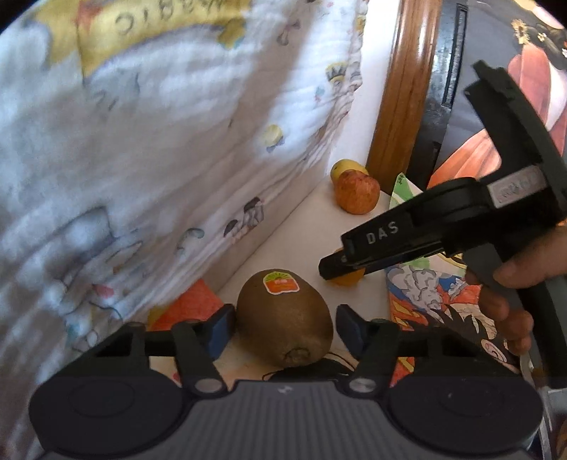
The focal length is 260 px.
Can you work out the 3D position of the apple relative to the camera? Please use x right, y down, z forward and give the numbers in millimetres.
92, -69, 331

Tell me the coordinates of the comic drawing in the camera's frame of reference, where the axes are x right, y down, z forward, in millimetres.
140, 52, 213

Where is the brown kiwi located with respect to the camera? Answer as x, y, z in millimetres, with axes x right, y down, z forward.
-1, 35, 121

